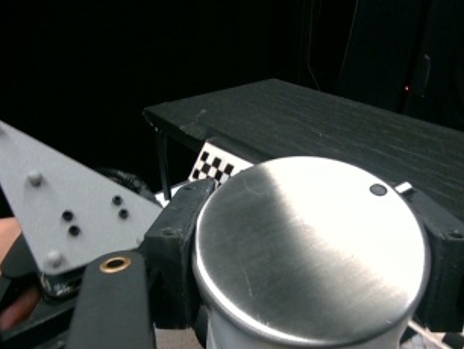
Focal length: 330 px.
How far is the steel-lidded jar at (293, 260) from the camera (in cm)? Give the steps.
Real span ~ 4.1 cm
Edges: (194, 260), (428, 260)
Span in pixels = 428 - 194 = 234 px
Depth = focal length * real span / span in pixels = 330 * 4.1 / 234 = 5.8 cm
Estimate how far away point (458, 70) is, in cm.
169.4
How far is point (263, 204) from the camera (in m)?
0.067
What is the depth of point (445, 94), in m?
1.731
